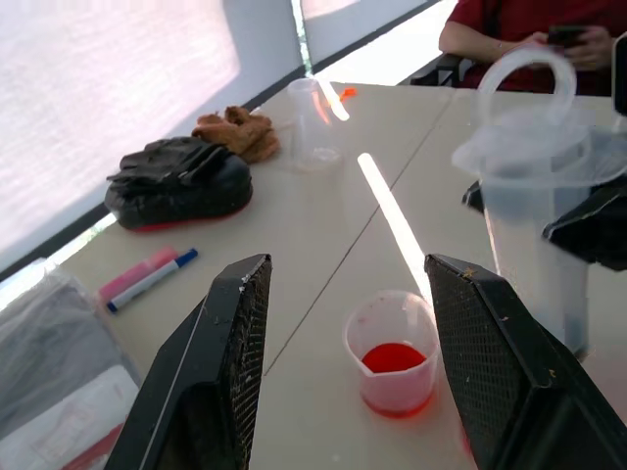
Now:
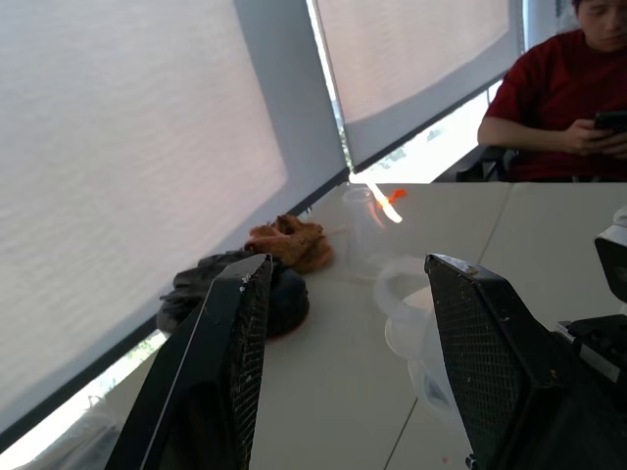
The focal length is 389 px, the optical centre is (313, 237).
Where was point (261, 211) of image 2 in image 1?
[211, 101]
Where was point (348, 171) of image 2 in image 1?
[304, 70]
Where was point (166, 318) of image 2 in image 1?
[113, 197]
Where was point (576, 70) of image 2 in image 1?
out of view
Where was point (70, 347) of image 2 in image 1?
[17, 226]
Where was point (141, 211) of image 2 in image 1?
[83, 91]
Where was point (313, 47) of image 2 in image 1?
out of view
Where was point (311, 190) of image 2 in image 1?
[265, 85]
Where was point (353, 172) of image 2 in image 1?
[310, 71]
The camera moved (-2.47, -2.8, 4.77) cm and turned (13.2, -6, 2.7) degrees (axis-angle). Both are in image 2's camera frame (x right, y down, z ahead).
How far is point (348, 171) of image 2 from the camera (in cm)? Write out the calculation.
Match in image 1: (304, 70)
Lens distortion: small
Corrected for the turn = (304, 70) rotated by (-13.2, 6, -2.7) degrees = (339, 168)
Parallax in x = 339 − 348 = -9 px, too small to triangulate
Estimated depth ≈ 128.3 cm
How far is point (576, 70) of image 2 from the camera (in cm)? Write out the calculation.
Match in image 1: out of view, so can't triangulate
Estimated depth ≈ 108.5 cm
